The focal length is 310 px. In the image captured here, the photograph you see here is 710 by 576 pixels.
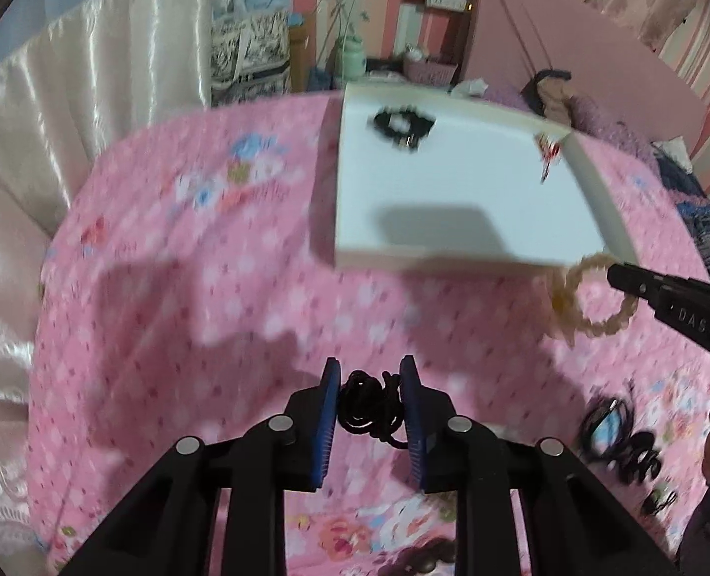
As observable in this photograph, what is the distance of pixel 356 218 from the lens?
10.25 inches

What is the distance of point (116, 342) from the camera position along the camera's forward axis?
19.0cm

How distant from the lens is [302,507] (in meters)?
0.16

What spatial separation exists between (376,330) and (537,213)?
22.0 centimetres

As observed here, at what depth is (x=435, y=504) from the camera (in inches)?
6.57

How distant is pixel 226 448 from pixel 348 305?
0.17 meters

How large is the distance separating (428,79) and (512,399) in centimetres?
110.9

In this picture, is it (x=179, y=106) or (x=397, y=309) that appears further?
(x=179, y=106)

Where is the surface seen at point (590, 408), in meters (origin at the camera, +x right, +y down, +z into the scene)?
(0.205, 0.106, 0.195)

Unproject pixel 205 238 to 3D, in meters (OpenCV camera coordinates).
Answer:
(-0.125, -0.042, 0.233)

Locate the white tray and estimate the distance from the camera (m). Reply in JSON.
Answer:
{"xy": [468, 208], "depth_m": 0.275}

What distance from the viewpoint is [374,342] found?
21.6 cm

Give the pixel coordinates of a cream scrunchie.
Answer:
(582, 297)

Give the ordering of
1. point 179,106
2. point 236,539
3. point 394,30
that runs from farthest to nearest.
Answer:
point 394,30, point 179,106, point 236,539

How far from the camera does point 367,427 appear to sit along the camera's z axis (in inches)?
4.63

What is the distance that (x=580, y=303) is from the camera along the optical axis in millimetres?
240

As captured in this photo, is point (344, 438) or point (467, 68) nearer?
point (344, 438)

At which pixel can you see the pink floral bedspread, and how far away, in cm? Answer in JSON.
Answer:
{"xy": [170, 297], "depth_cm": 21.0}

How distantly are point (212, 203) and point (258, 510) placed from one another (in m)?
0.26

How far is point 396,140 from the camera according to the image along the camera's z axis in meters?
0.31
